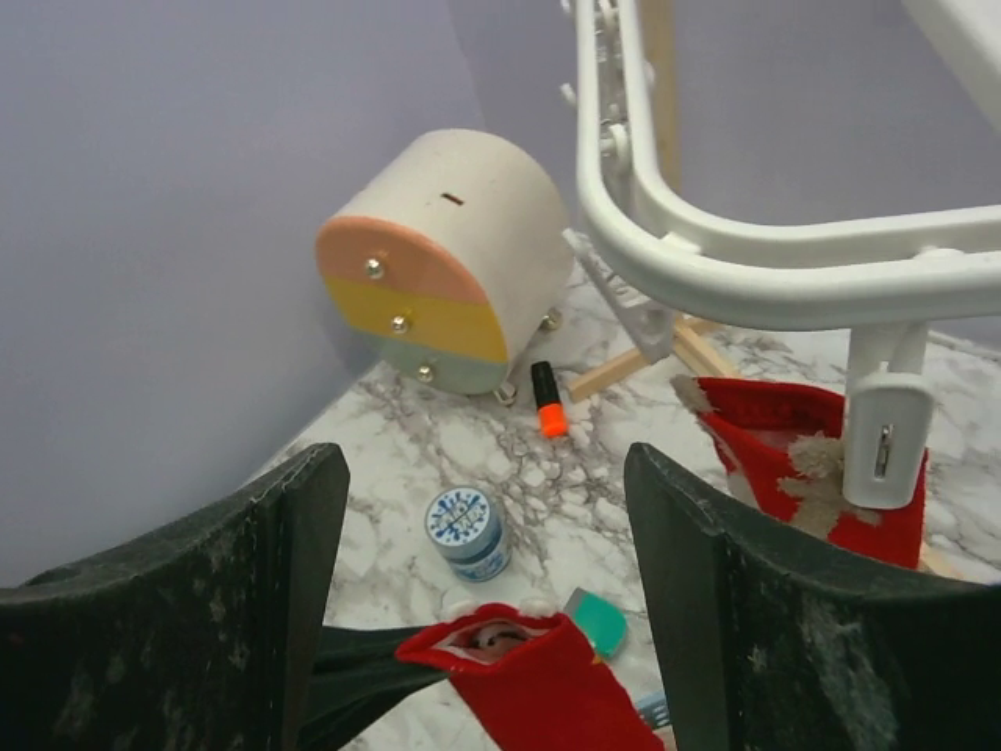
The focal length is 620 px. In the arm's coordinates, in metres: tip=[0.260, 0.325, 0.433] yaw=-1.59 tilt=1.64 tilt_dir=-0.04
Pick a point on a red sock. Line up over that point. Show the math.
Red sock: at (529, 676)
Where the gripper would land: (595, 704)
Offset right in the picture ~ -0.021 m
Offset up in the picture ~ -0.001 m
Picture right, in the arm's axes = (cos(yaw), sin(yaw)) = (cos(-1.59), sin(-1.59)) = (-0.019, -1.000)
Picture up, in the arm's axes = (-sin(yaw), cos(yaw)) = (1.000, -0.019)
Move = offset right * picture right + offset up * picture up = -0.021 * (-0.019, -1.000) + (-0.001) * (1.000, -0.019) = (-0.001, 0.021) m
Target = tip + move = (0.260, 0.325) + (-0.001, 0.021) = (0.259, 0.346) m
Length of the move = sqrt((-0.001)**2 + 0.021**2) = 0.021 m
Lined up to begin with (within 0.02 m)? 0.021 >= 0.02, so no
